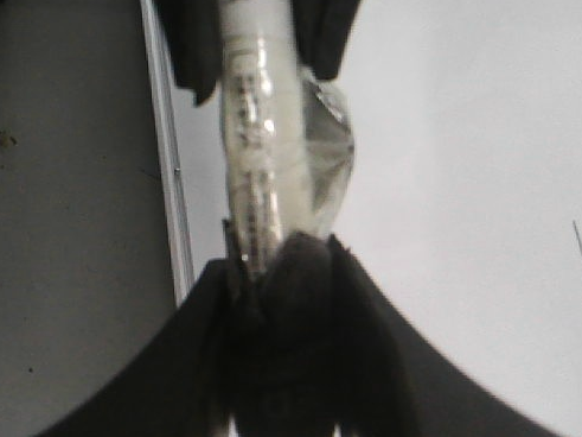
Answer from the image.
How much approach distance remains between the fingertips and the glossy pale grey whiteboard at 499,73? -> 8.0 inches
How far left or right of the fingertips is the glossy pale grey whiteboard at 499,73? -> 4.5 inches to the right
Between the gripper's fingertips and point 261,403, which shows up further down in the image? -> point 261,403
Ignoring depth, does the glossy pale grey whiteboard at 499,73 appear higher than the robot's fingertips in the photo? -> yes
